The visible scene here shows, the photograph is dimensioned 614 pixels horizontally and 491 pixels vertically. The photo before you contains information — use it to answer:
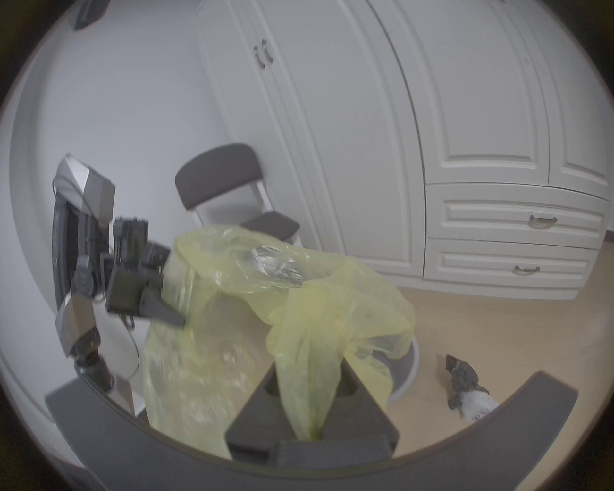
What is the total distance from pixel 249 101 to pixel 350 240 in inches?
29.26

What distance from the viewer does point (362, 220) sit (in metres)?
0.600

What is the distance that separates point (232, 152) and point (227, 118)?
0.232m

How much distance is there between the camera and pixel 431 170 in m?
0.369

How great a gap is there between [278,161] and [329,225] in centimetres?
35.2

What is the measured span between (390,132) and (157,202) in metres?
1.018

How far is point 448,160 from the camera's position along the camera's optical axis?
32.5 centimetres

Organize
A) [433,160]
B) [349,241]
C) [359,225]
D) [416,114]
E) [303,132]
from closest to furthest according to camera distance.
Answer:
[416,114] → [433,160] → [303,132] → [359,225] → [349,241]

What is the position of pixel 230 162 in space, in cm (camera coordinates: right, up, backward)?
(-33.7, 36.5, -64.4)

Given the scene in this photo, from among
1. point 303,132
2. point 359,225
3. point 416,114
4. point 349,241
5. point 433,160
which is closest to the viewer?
point 416,114

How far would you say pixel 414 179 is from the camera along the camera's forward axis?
0.413 meters

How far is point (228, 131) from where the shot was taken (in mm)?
699

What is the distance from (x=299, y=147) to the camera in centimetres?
56.2

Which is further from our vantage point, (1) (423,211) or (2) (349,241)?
(2) (349,241)

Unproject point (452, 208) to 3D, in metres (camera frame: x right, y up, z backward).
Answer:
(0.430, 0.109, -0.382)

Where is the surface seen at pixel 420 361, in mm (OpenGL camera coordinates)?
(357, -363, -388)

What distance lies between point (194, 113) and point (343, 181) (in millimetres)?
871

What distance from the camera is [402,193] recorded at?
18.04 inches

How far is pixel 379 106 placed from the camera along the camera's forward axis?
1.137ft

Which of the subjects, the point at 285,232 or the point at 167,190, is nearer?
the point at 285,232

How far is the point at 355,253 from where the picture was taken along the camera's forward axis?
2.339 feet

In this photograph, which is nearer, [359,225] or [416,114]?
[416,114]

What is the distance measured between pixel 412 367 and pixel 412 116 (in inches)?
22.63
